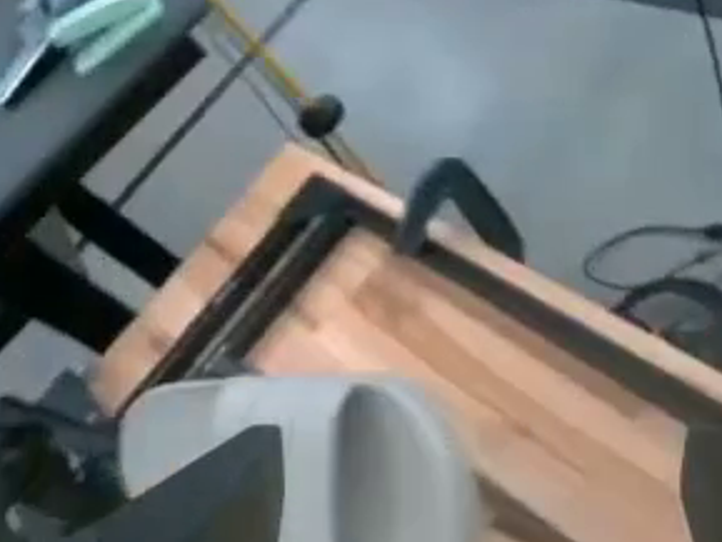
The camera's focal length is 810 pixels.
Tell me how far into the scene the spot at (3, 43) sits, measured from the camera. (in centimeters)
Seen from the camera, the spot at (3, 43) lies at a depth of 113.3 cm.
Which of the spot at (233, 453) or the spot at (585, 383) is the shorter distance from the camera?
In the depth comparison of the spot at (233, 453) and the spot at (585, 383), the closer one is the spot at (233, 453).
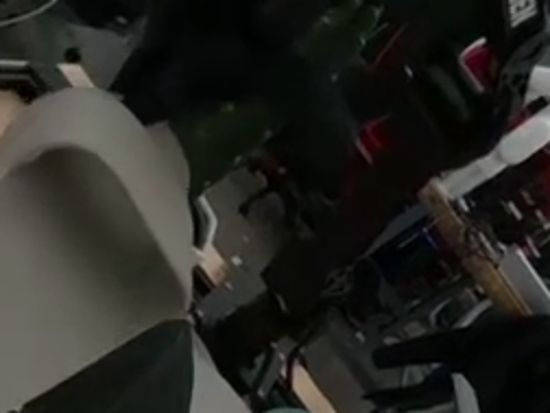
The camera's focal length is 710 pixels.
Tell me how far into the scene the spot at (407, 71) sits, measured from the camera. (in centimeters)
Seen from the camera, the spot at (407, 71) lies at a depth of 58.7 cm.
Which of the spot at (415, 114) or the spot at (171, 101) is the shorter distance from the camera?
In the depth comparison of the spot at (415, 114) and the spot at (171, 101), the closer one is the spot at (171, 101).
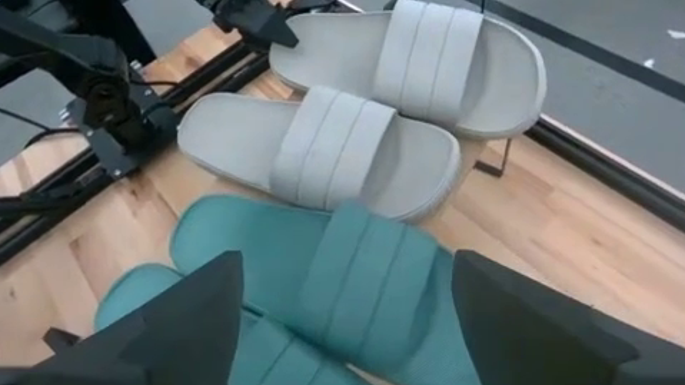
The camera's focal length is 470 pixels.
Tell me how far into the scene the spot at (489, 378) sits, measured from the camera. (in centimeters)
Seen from the camera, the spot at (489, 378) lies at a depth of 9.3 cm.
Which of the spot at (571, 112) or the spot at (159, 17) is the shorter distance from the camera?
In the depth comparison of the spot at (571, 112) and the spot at (159, 17), the closer one is the spot at (571, 112).
